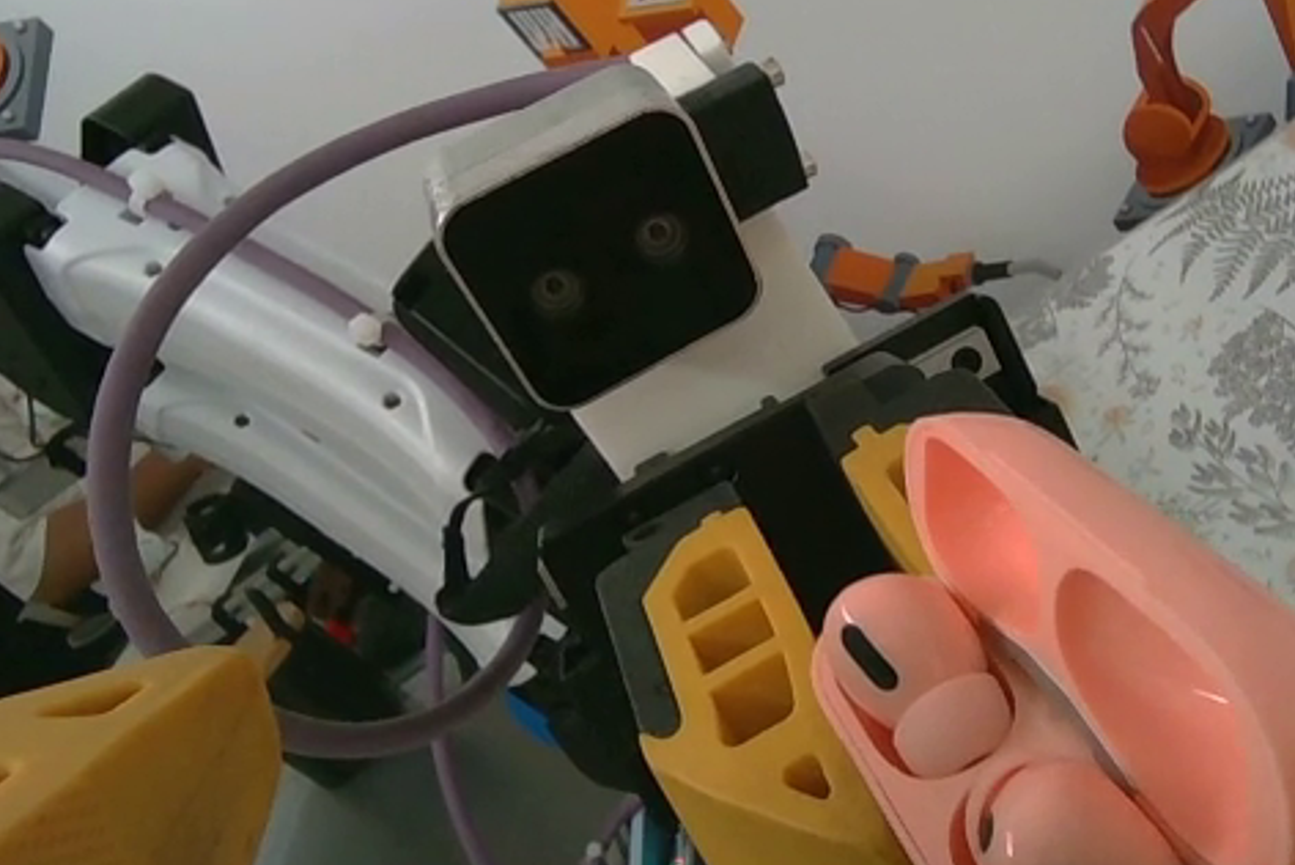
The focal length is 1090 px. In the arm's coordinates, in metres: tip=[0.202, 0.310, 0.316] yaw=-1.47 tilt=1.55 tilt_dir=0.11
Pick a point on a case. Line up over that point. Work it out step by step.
Case: pixel (1131, 693)
Spot straight below the gripper: (902, 817)
Gap right in the image ≈ 0.025 m
Gap up in the image ≈ -0.001 m
Image right, in the arm's axes = (cos(yaw), sin(yaw)) = (cos(-1.47), sin(-1.47)) = (0.101, -0.995)
Image up, in the arm's axes = (-sin(yaw), cos(yaw)) = (0.995, 0.101)
Move = gap right × image right + gap up × image up = 0.025 × (0.101, -0.995) + (-0.001) × (0.995, 0.101) = (0.002, -0.025) m
New position = tip + move = (0.202, 0.310) + (0.002, -0.025) = (0.204, 0.285) m
Distance to move = √(0.002² + (-0.025)²) = 0.025 m
Lined up before the move (within 0.02 m)? 0.025 ≥ 0.02, so no
